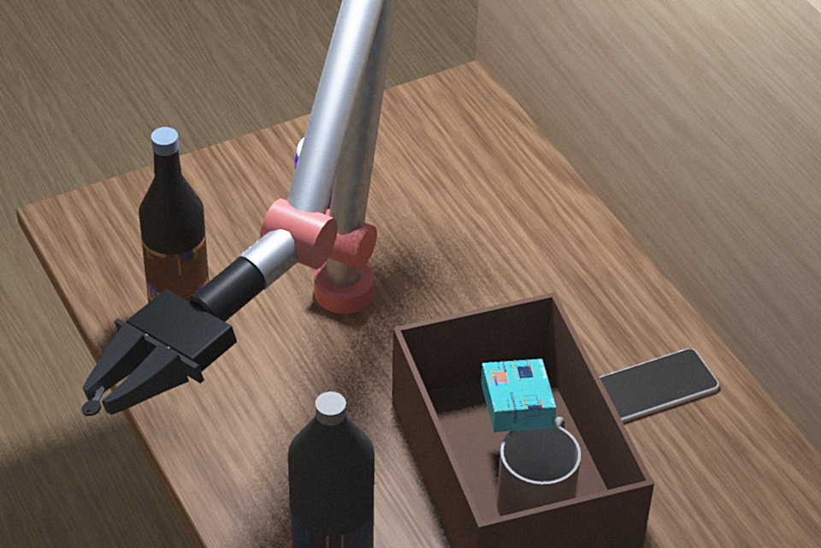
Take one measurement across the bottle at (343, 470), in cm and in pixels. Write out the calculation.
Physical span ≈ 8.6 cm
Edge pixels: (288, 470), (374, 470)
Apparent span = 374 - 288 = 86 px
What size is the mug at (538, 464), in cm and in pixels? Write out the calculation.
Physical span ≈ 9.7 cm
Edge pixels: (498, 474), (580, 454)
Apparent span = √((580 - 498)² + (474 - 454)²) = 84 px
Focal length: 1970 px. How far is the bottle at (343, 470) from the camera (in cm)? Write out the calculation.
Distance from the camera = focal length · physical span / apparent span = 1970 · 8.6 / 86 = 197.0 cm
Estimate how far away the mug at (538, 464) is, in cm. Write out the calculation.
Distance from the camera = focal length · physical span / apparent span = 1970 · 9.7 / 84 = 227.5 cm
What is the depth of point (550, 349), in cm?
235.8
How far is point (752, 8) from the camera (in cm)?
212.4
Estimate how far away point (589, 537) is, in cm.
214.6
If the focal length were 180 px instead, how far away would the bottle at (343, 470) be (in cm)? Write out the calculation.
Distance from the camera = focal length · physical span / apparent span = 180 · 8.6 / 86 = 18.0 cm
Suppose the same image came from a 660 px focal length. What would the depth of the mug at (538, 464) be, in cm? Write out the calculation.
Distance from the camera = focal length · physical span / apparent span = 660 · 9.7 / 84 = 76.2 cm
